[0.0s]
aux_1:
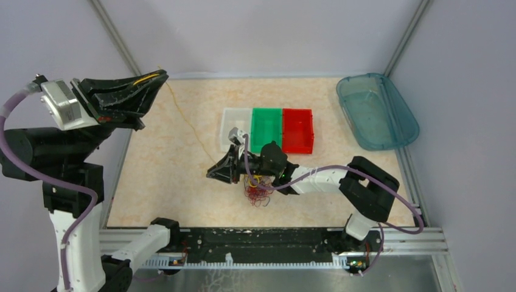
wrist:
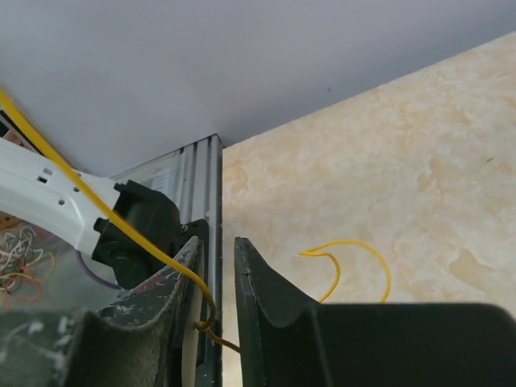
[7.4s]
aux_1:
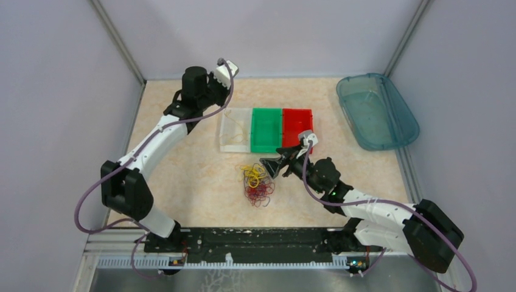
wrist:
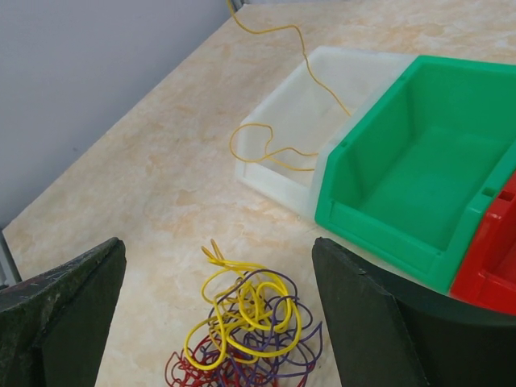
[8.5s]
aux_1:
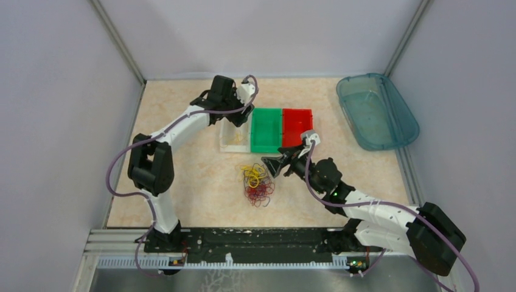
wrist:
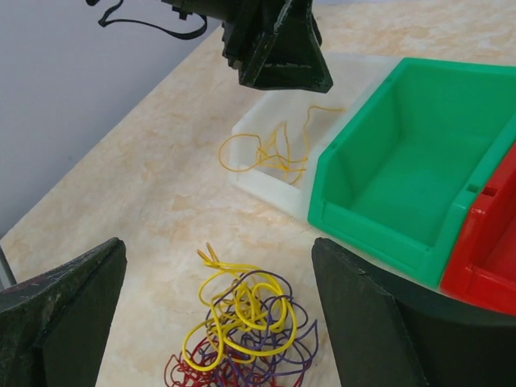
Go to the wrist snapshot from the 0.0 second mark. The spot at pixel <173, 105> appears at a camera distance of 0.598 m.
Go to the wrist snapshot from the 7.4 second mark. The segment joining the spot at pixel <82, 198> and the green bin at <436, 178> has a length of 0.513 m.
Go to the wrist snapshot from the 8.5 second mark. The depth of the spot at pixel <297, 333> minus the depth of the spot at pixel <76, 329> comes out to 0.210 m.
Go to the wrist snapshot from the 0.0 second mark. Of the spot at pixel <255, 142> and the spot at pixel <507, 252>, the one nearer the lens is the spot at pixel <507, 252>.
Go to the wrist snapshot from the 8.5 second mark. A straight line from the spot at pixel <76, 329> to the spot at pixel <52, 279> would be 0.017 m long.
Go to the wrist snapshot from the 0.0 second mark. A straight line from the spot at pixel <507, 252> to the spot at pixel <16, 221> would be 0.827 m long.
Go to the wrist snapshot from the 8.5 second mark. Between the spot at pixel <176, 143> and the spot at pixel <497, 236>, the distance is 0.441 m.
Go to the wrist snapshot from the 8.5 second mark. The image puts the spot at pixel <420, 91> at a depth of 0.352 m.
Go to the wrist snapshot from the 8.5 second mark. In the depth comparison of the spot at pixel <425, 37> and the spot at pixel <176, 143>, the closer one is the spot at pixel <425, 37>.
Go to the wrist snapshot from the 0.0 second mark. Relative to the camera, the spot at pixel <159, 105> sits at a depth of 0.595 m.
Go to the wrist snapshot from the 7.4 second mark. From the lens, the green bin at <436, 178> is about 0.343 m away.
